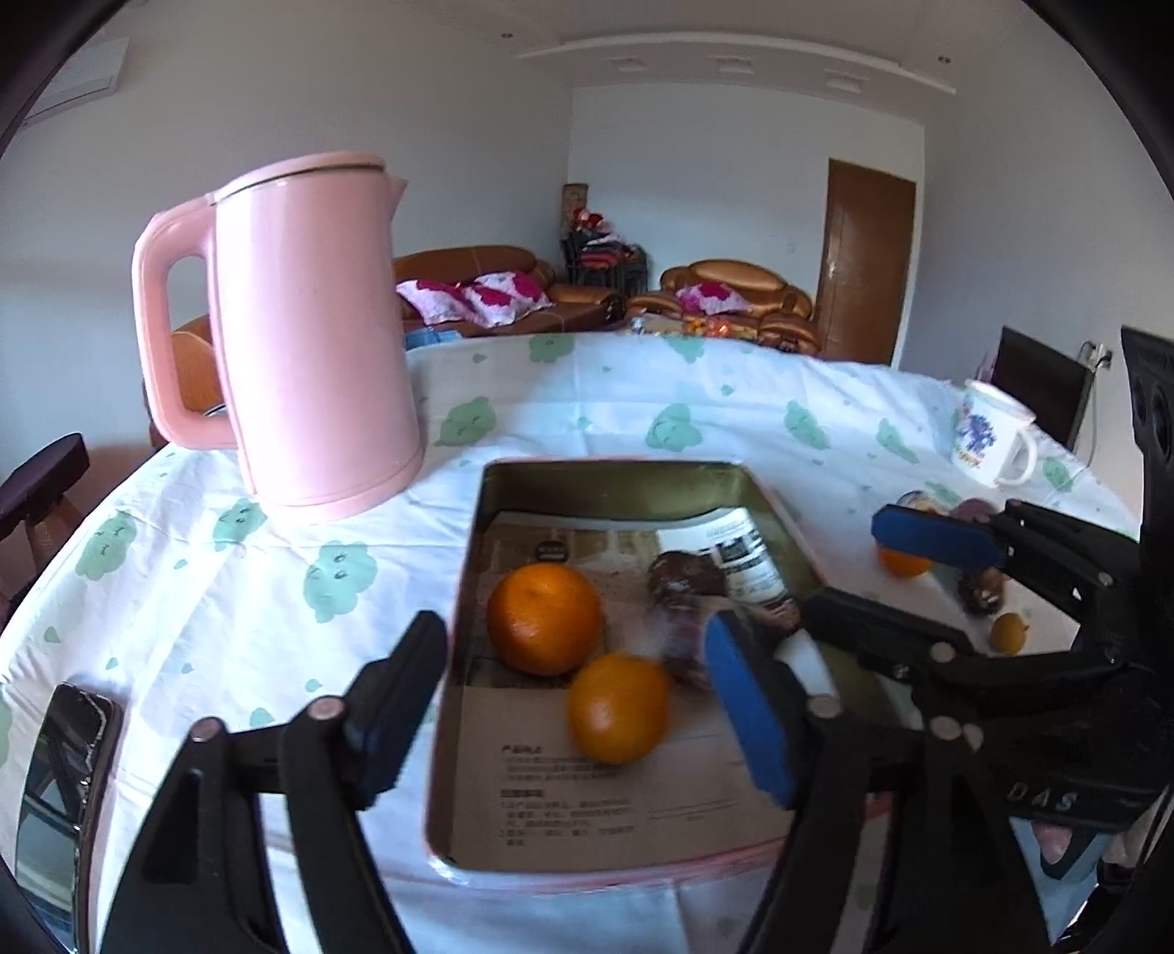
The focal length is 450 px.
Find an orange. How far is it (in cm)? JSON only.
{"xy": [544, 617], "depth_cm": 16.2}
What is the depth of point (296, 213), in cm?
17.1
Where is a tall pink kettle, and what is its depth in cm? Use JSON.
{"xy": [291, 243], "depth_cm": 17.9}
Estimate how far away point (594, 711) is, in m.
0.13
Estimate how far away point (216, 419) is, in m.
0.23
